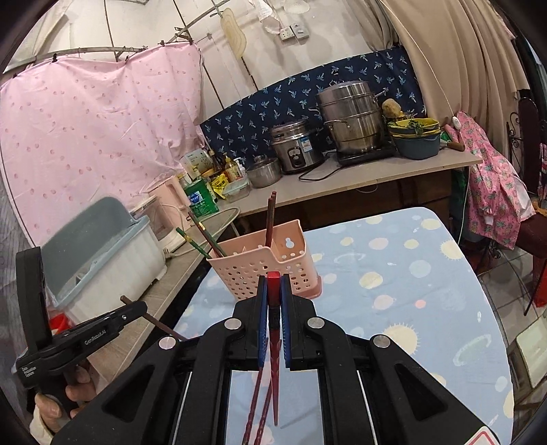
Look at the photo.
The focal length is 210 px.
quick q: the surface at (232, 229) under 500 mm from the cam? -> no
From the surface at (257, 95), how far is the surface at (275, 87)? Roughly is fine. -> 118 mm
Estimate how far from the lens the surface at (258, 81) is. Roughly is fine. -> 1147 mm
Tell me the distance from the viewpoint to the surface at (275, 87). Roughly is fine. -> 1059 mm
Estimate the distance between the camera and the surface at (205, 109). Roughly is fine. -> 1312 mm
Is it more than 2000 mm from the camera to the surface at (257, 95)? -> no
